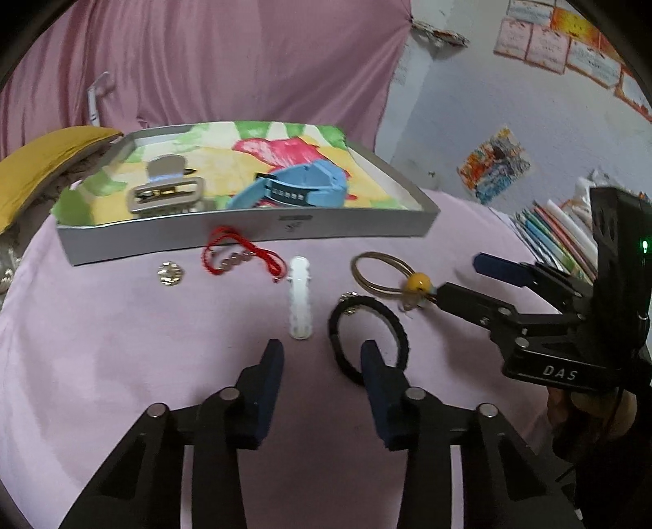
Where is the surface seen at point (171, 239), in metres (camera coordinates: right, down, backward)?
(-0.099, -0.029, -0.142)

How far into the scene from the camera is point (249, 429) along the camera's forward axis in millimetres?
64

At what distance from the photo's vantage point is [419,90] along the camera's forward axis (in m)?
1.074

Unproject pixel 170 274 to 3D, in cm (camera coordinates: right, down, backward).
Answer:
(-9.6, -0.6, -13.9)

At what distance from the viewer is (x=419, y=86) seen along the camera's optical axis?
105.4 centimetres

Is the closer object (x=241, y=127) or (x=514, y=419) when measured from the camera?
(x=514, y=419)

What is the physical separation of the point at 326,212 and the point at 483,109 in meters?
1.211

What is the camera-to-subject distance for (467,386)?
142 millimetres

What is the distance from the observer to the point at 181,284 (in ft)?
0.454

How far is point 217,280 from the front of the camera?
0.149m

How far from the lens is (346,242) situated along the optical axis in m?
0.209

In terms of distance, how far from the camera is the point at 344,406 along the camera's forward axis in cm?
11.7

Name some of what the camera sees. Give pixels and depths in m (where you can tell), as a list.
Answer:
- black hair tie [369,332]
- tray [245,236]: 0.167 m
- blue watch [302,189]: 0.196 m

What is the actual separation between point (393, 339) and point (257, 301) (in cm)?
8.9

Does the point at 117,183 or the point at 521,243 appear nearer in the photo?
the point at 117,183

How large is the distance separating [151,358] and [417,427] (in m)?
0.123

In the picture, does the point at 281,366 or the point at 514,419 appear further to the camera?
the point at 514,419

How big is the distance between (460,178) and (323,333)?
47.29 inches
